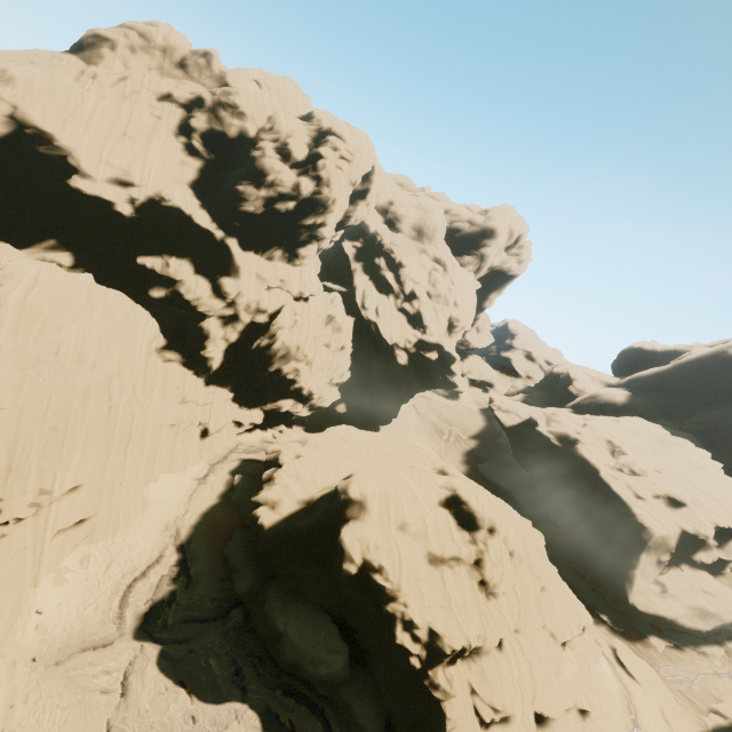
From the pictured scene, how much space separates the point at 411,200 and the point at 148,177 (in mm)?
48999

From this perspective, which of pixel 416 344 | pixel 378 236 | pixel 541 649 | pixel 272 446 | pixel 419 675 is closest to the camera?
pixel 419 675

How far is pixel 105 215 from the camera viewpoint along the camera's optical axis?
36.7 metres

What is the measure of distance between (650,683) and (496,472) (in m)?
33.8

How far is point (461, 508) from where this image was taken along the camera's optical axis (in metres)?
24.9

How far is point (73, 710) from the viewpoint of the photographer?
1711 cm

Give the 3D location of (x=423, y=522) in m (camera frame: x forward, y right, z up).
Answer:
(23.22, 3.66, -9.90)

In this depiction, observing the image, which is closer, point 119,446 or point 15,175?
point 119,446

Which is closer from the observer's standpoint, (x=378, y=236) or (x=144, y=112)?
(x=144, y=112)

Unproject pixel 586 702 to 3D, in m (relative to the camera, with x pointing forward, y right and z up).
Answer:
(26.11, 15.71, -24.03)

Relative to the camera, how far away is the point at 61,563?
73.6 ft

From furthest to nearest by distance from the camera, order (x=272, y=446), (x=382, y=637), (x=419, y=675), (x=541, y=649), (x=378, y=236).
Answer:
(x=378, y=236) > (x=272, y=446) > (x=541, y=649) > (x=382, y=637) > (x=419, y=675)

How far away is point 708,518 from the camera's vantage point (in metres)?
41.8

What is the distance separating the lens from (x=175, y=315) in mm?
41594

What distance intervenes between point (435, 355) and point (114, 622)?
4733 centimetres

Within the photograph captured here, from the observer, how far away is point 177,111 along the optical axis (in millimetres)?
40562

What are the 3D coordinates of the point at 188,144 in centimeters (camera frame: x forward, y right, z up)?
(4106, -1995, 2483)

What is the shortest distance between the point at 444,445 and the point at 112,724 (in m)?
67.6

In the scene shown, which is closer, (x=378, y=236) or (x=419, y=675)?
(x=419, y=675)

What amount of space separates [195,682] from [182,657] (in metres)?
1.57

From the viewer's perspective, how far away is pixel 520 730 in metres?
21.4

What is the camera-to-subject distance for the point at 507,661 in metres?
22.5

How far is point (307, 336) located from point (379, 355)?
721 inches
